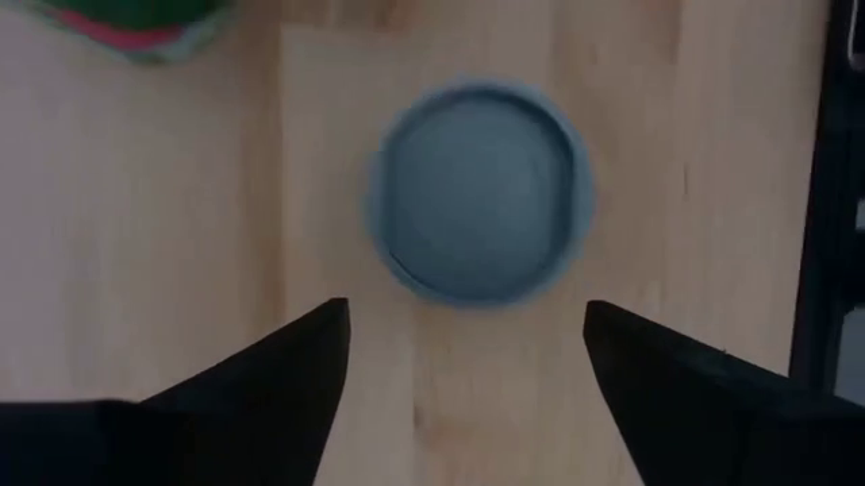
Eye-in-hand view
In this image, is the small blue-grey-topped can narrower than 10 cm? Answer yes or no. Yes
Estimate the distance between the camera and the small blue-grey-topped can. 12.9 cm
